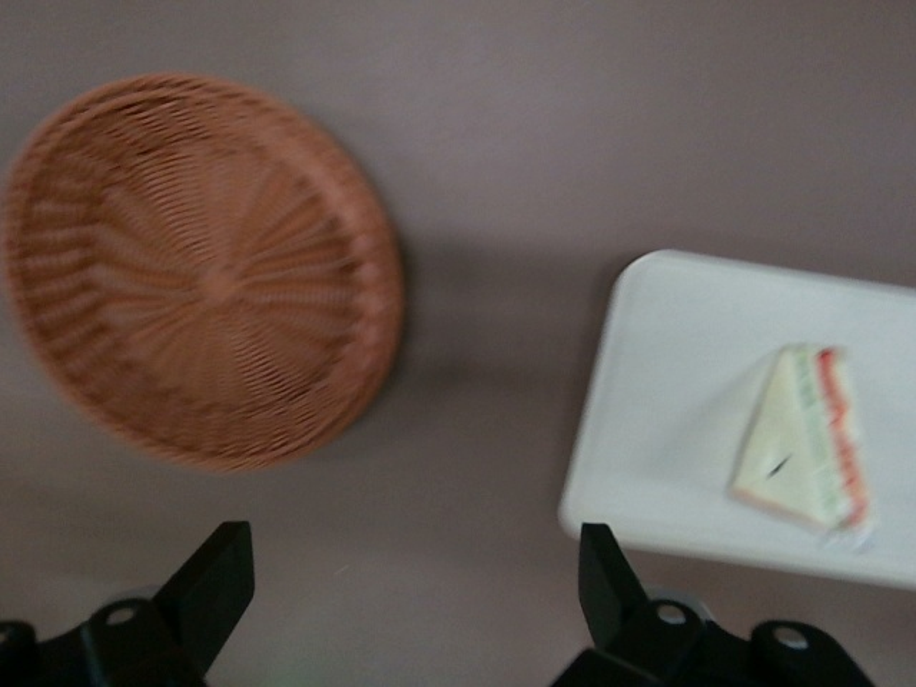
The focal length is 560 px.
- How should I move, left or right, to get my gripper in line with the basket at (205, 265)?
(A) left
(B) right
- A
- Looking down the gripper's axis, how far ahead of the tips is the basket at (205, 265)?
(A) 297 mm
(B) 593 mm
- A
